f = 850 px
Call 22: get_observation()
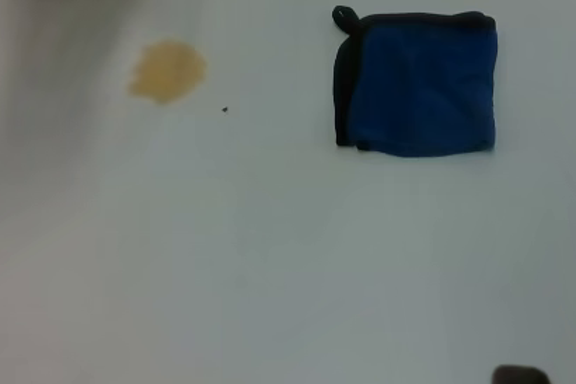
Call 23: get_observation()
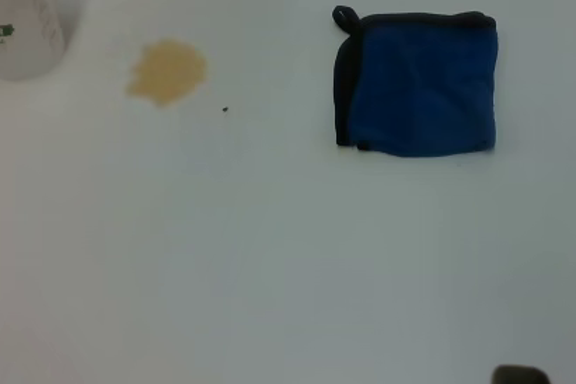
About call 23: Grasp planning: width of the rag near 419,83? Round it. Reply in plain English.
11 centimeters wide.

